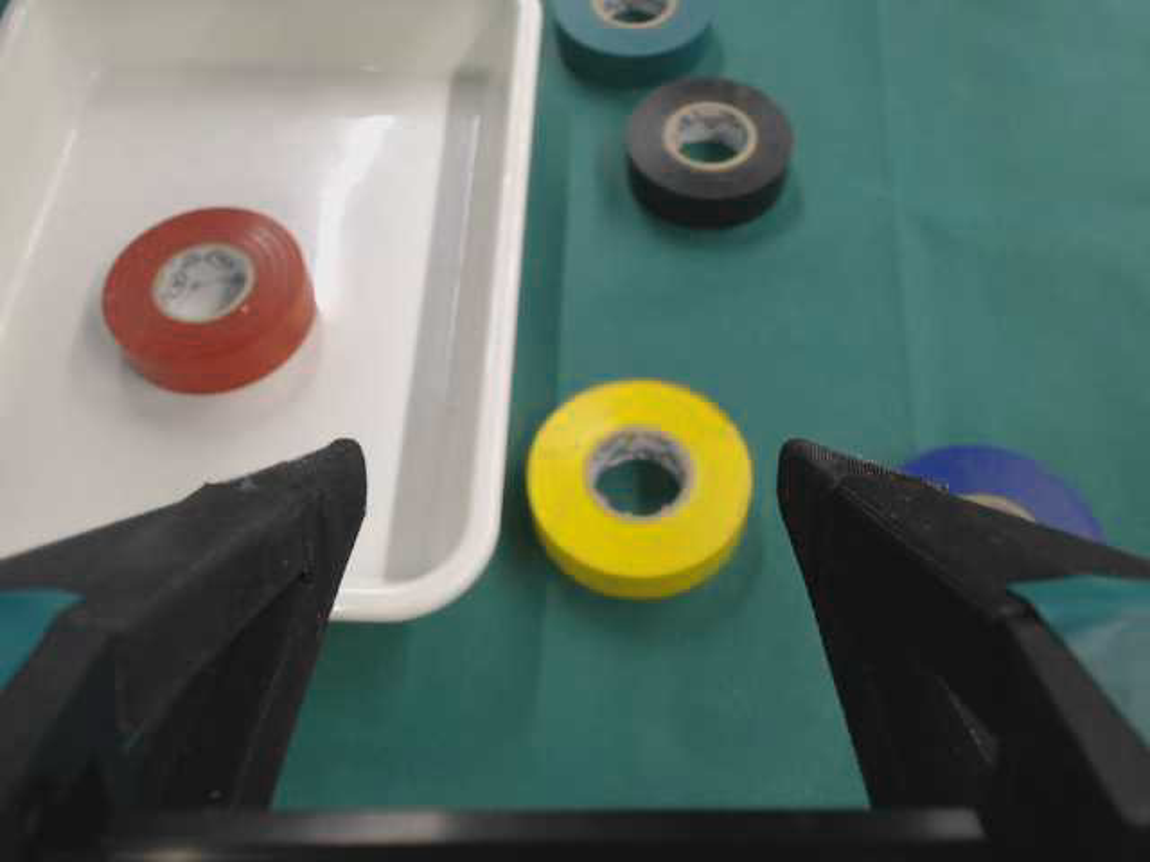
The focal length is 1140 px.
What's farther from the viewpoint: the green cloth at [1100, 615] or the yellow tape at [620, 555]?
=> The yellow tape
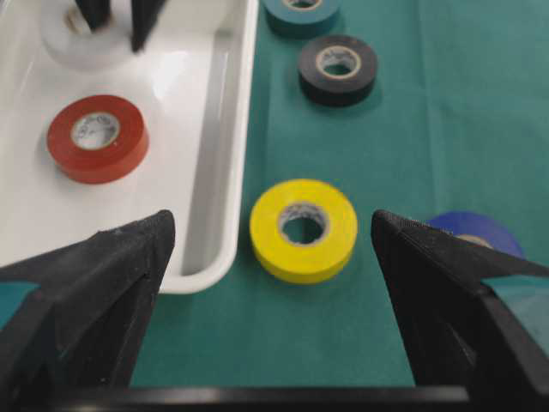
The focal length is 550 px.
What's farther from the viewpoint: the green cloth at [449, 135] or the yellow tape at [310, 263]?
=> The green cloth
